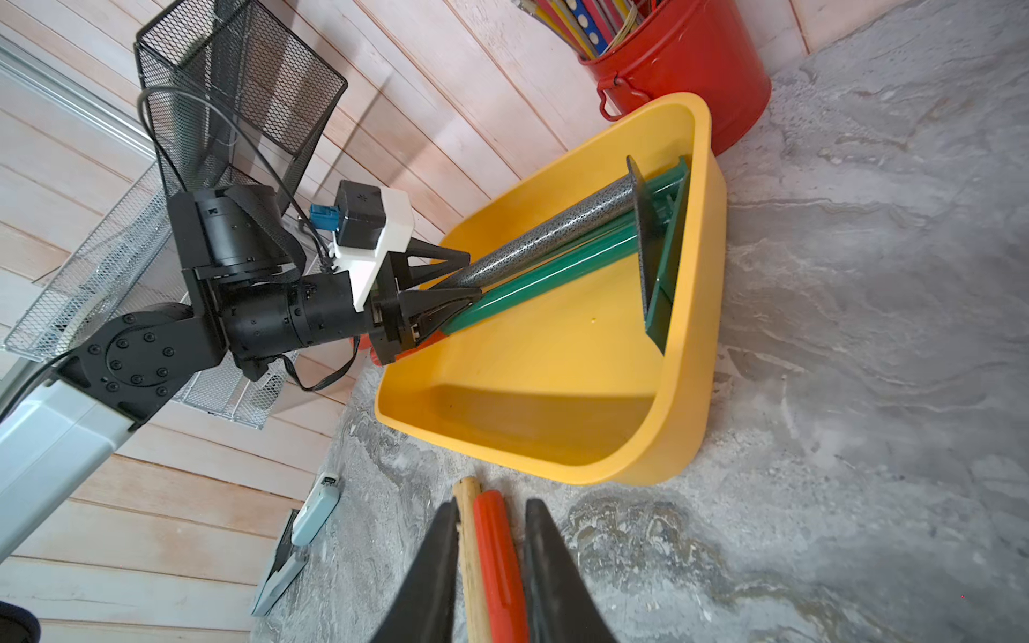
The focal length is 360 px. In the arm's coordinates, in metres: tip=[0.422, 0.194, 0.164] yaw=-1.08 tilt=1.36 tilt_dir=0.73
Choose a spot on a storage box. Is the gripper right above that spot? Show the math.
Storage box: pixel (690, 389)
Going straight down, the gripper lands at: (736, 602)
Error right in the picture ≈ 0.032 m, after correcting for the viewing angle (in raw pixels, the point is left of the landing spot)
Error up in the picture ≈ 0.066 m
Picture right, in the arm's axes = (cos(yaw), sin(yaw)) = (cos(-1.08), sin(-1.08)) = (0.471, -0.882)
Picture up, in the arm's axes = (-sin(yaw), cos(yaw)) = (0.882, 0.471)
Move = error right × picture right + error up × picture up = 0.032 × (0.471, -0.882) + 0.066 × (0.882, 0.471) = (0.073, 0.003) m
Goal = tip + move = (0.422, 0.194) + (0.073, 0.003) = (0.495, 0.197) m
Distance to move = √(0.073² + 0.003²) = 0.073 m
Lined up (within 0.02 m)? 0.073 ≥ 0.02, so no
